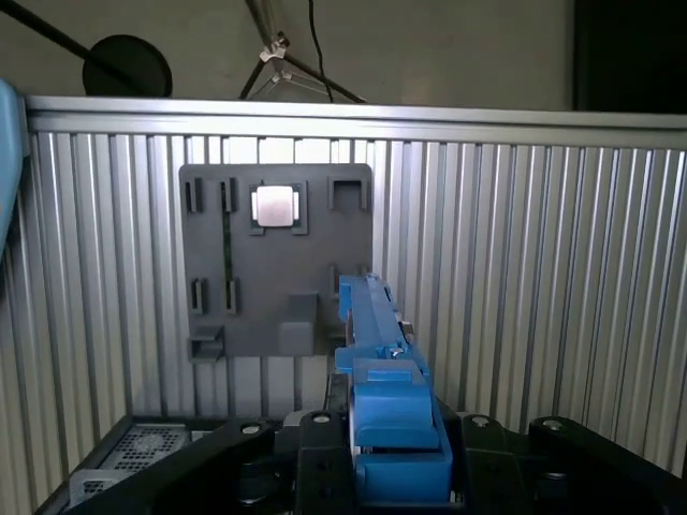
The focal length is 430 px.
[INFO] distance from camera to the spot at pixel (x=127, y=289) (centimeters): 47.5
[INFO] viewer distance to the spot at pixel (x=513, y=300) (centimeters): 49.6
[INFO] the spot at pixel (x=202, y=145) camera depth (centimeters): 45.6
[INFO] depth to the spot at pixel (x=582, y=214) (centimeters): 48.8
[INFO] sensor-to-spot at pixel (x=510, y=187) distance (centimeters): 48.1
